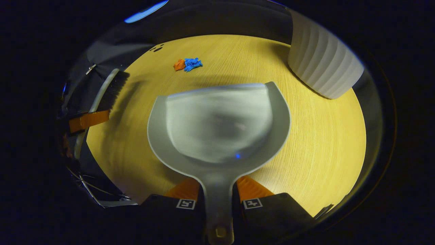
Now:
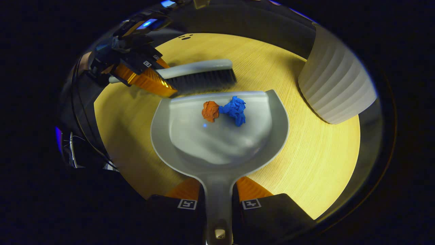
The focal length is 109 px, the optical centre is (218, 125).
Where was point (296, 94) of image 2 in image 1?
[293, 79]
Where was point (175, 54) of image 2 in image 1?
[153, 68]
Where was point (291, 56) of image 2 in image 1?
[272, 43]
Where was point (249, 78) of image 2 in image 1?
[243, 74]
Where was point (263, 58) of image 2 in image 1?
[246, 51]
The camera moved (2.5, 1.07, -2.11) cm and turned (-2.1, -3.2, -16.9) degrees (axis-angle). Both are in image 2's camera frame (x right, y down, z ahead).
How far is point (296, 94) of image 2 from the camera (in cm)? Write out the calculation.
Match in image 1: (293, 79)
Lens distortion: too large to triangulate
Estimated depth ≈ 17.7 cm
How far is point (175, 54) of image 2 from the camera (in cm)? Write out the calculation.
Match in image 1: (153, 68)
Lens distortion: too large to triangulate
Estimated depth ≈ 27.3 cm
